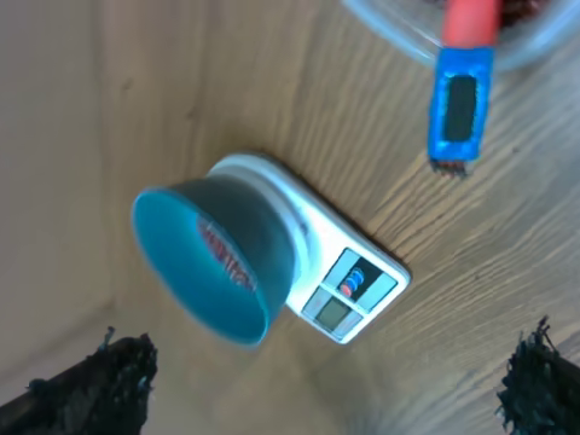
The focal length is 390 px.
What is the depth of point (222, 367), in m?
0.76
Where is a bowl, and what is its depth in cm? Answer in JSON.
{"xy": [213, 272], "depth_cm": 43.2}
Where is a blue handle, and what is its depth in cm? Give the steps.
Position in the image: (459, 115)
Opposite edges: (454, 162), (465, 50)
Size in the image = √((465 − 454)² + (162 − 50)²) = 113 px
Physical size ≈ 4.5 cm
Depth = focal length × physical size ÷ size in the image = 390 × 4.5 ÷ 113 = 15.5 cm
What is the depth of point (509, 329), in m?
0.32
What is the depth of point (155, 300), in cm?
78.5
